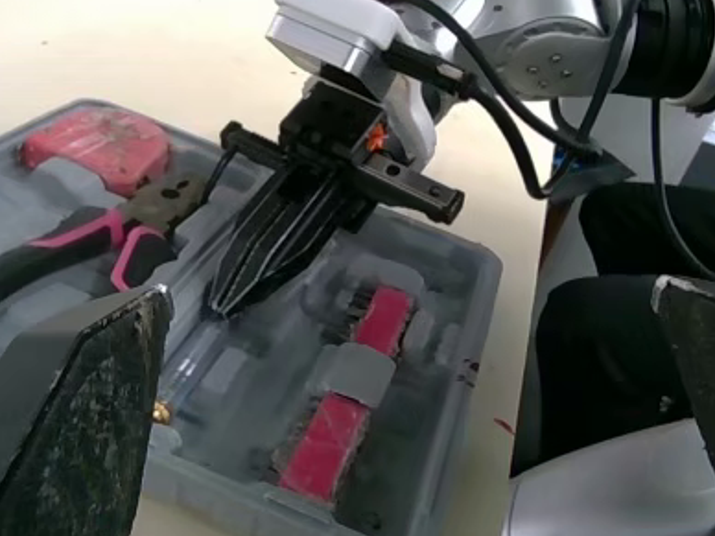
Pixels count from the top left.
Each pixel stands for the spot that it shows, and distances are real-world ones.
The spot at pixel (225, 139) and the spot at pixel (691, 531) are 30.3 centimeters apart.
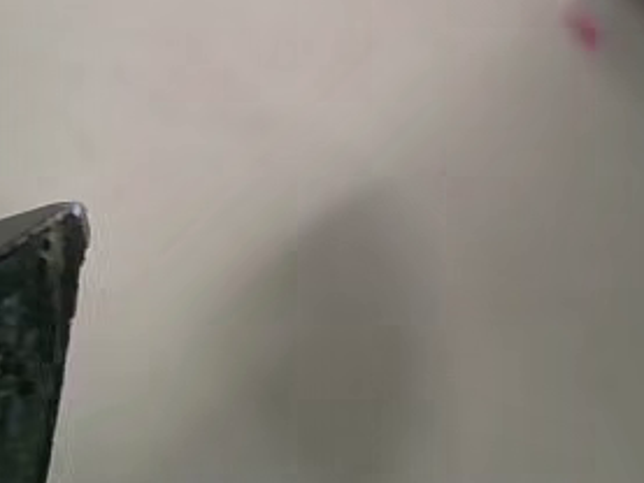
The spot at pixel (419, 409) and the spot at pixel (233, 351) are 2.7 centimeters apart.
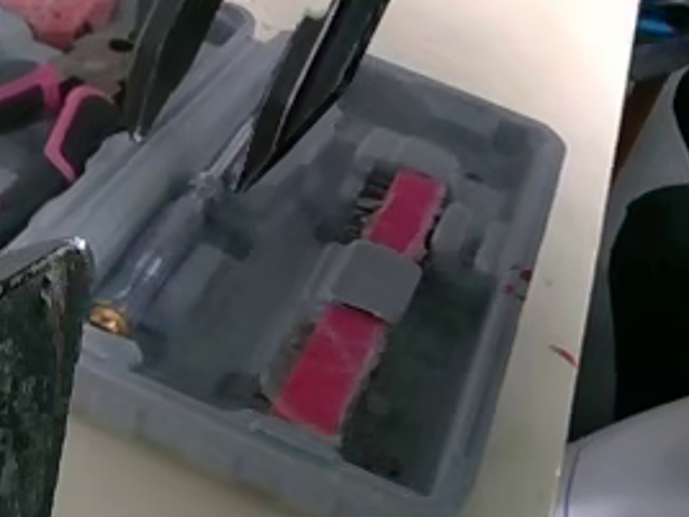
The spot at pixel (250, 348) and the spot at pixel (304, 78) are 7.6 centimeters apart.
